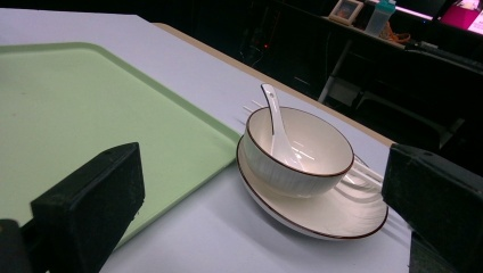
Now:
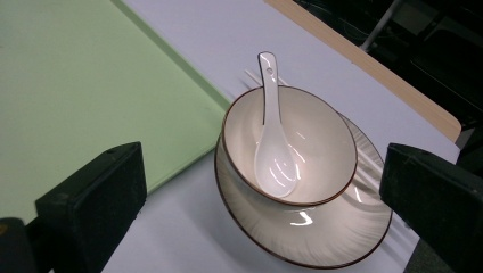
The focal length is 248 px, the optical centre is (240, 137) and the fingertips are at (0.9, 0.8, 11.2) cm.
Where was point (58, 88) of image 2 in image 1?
[82, 123]
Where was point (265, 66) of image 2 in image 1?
[268, 92]
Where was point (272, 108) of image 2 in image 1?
[278, 122]
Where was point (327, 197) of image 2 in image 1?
[332, 173]
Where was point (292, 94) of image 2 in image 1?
[289, 113]
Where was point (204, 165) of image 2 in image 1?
[223, 178]
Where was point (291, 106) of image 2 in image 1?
[289, 123]
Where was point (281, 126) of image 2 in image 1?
[286, 136]
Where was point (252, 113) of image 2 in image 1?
[262, 127]
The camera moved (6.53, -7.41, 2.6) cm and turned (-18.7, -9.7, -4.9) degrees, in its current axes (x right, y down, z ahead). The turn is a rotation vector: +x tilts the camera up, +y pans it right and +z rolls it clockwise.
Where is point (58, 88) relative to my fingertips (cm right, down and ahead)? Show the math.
Same point in image 1: (82, 123)
Lens distortion: small
Corrected for the turn = (82, 123) rotated by (18.7, 9.7, 4.9) degrees = (131, 30)
Parallax in x = 131 − 58 = 73 px
Pixels from centre = 131 − 240 = -109 px
Depth = (focal length × move right − pixels from centre × move ahead) ÷ parallax = (248 × 6.53 − (-109) × 2.6) ÷ 73 = (1619.44 − (-283.4)) ÷ 73 = 1902.84 ÷ 73 = 26.1 cm
Right of the camera ≈ -19.4 cm
Down from the camera ≈ -5.2 cm
Offset = (right, down, depth) − fingertips = (-19.4, -5.2, 26.1) − (0.9, 0.8, 11.2) = (-20.3, -6.0, 14.9) cm
Is that point where the fingertips would close? no
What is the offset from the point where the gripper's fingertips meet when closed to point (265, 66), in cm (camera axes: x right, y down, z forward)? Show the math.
Same point in image 1: (268, 92)
Lens distortion: small
Corrected for the turn = (268, 92) rotated by (18.7, 9.7, 4.9) degrees = (327, 1)
Parallax in y = 1 − 66 = -65 px
Pixels from centre = 1 − 137 = -136 px
Depth = (focal length × move down − pixels from centre × move ahead) ÷ parallax = (248 × (-7.41) − (-136) × 2.6) ÷ (-65) = (-1837.68 − (-353.6)) ÷ (-65) = -1484.08 ÷ (-65) = 22.8 cm
Right of the camera = (x − centre x) × depth ÷ focal length = (265 − 240) × 22.8 ÷ 248 = 2.3 cm
Down from the camera = (y − centre y) × depth ÷ focal length = (66 − 137) × 22.8 ÷ 248 = -6.5 cm
Offset = (right, down, depth) − fingertips = (2.3, -6.5, 22.8) − (0.9, 0.8, 11.2) = (1.4, -7.3, 11.6) cm
Is that point where the fingertips would close? no
